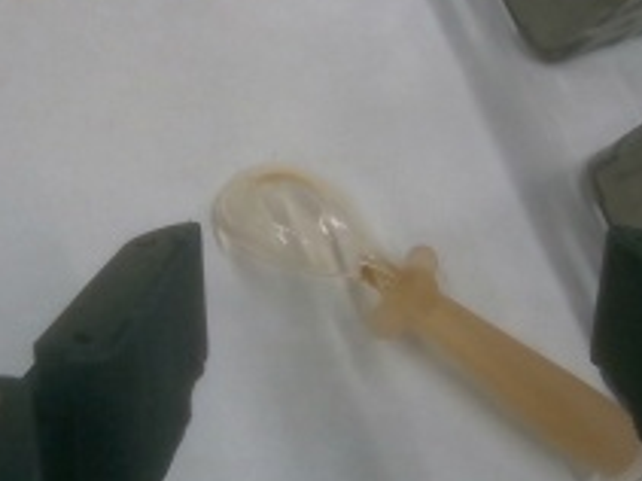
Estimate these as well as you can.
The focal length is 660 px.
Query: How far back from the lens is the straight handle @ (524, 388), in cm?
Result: Around 16.5 cm.
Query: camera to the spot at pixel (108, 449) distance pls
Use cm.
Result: Around 6.9 cm.
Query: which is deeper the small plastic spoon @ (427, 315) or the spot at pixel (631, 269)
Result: The small plastic spoon @ (427, 315).
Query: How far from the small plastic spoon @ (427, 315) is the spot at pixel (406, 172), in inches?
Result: Around 1.8 in.
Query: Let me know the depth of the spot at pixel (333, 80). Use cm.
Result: Around 19.2 cm.
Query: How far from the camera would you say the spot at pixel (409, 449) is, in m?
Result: Around 0.171 m.
